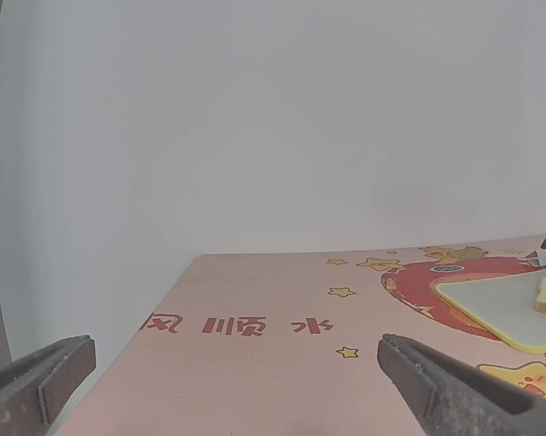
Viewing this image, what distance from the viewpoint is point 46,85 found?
55.8cm

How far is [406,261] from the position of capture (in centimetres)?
56.6

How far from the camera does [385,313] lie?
0.349 metres

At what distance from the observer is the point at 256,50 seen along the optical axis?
0.604m

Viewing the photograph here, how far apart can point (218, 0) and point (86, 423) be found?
2.464 feet

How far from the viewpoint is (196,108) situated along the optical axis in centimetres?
60.6

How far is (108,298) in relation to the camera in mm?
631

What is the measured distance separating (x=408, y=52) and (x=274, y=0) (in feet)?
1.074

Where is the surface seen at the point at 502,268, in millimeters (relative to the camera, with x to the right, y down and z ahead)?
(401, 94, 481)

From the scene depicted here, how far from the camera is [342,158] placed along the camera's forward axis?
0.645 m

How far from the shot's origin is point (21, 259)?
1.974 feet

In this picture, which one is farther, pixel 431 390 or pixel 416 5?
pixel 416 5

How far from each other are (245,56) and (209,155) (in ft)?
0.752

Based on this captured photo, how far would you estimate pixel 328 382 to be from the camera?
227mm

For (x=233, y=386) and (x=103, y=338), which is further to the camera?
(x=103, y=338)

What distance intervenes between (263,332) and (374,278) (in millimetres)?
236

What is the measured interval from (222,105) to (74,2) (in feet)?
1.513

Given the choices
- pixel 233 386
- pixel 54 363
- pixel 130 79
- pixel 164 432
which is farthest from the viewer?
pixel 130 79

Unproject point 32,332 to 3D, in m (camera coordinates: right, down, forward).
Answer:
(-0.600, 0.310, 0.623)

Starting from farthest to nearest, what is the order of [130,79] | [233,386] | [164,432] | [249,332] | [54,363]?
[130,79]
[249,332]
[233,386]
[164,432]
[54,363]

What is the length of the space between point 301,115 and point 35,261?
0.706m

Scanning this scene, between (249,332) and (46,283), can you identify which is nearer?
(249,332)

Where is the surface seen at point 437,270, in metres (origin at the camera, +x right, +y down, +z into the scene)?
(0.282, 0.092, 0.505)
